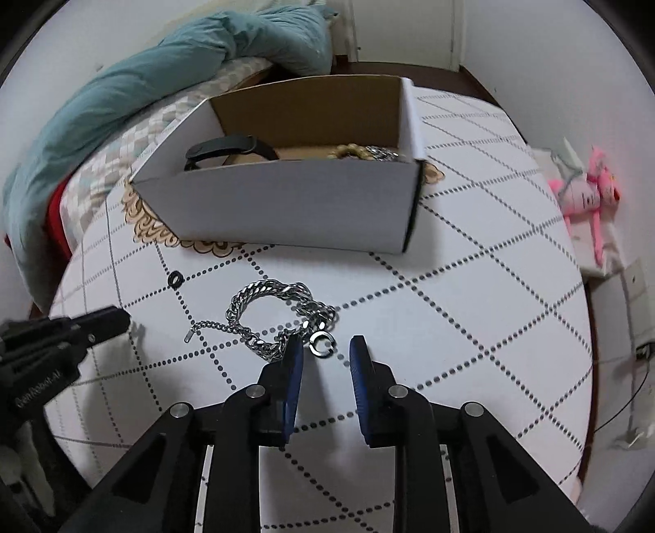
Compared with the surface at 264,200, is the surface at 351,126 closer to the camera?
No.
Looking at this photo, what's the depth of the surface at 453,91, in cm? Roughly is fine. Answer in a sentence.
It's 115 cm away.
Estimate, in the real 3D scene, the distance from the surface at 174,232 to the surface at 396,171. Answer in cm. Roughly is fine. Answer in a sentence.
It comes to 17 cm.
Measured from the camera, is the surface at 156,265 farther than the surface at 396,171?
Yes.
